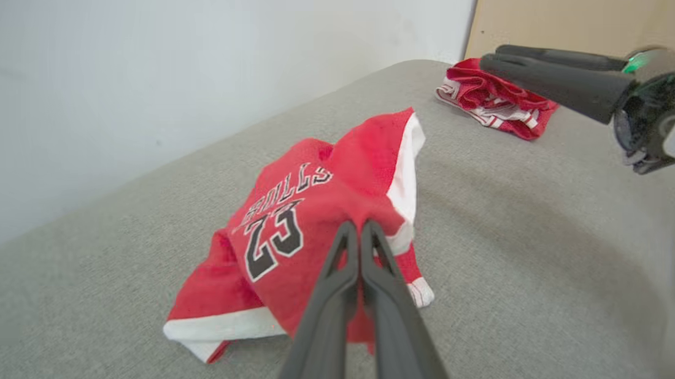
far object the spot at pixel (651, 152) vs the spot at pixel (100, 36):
the spot at pixel (100, 36)
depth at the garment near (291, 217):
12 centimeters
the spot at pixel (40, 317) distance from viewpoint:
20 centimeters
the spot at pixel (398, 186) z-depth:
14 centimeters
